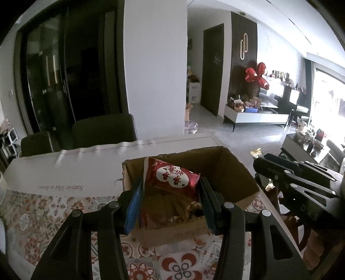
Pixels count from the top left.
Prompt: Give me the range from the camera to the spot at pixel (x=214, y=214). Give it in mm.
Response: 69mm.

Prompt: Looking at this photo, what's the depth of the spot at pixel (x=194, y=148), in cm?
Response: 55.4cm.

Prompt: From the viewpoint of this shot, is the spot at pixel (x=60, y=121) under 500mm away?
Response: No.

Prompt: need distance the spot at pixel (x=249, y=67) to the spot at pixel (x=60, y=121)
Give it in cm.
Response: 313.6cm.

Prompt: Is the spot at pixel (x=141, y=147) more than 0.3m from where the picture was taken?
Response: Yes.

